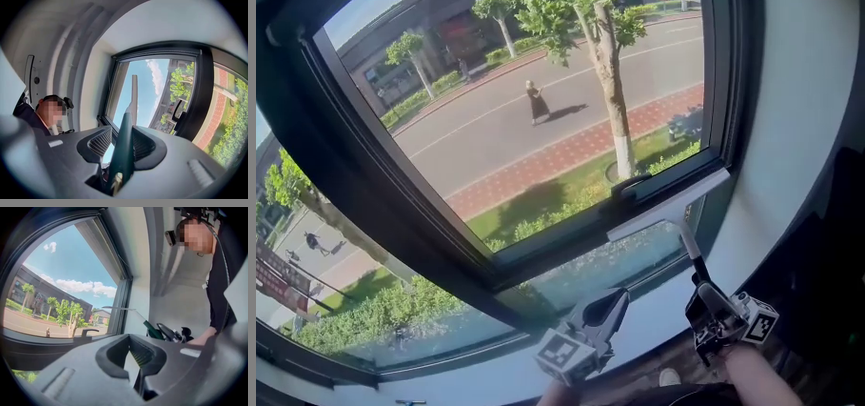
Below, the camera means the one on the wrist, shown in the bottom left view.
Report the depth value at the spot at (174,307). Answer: 52.8 inches
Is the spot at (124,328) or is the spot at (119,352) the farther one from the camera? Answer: the spot at (124,328)
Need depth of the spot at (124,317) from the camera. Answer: 24.3 inches
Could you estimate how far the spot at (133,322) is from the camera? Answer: 23.2 inches
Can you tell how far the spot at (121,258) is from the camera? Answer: 18.0 inches
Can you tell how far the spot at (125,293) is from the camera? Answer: 26.1 inches
